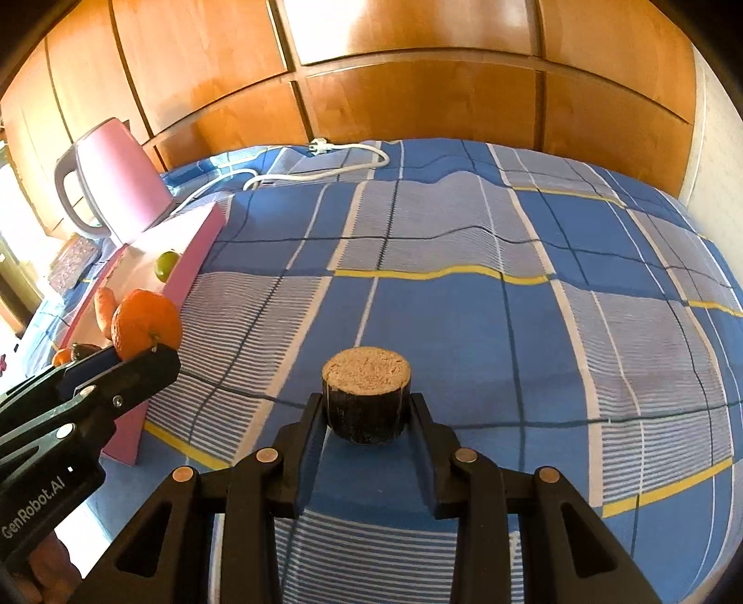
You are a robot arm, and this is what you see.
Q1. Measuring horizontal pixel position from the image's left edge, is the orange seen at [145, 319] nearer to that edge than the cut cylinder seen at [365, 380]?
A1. yes

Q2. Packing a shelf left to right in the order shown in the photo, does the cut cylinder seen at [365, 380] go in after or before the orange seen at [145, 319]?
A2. after

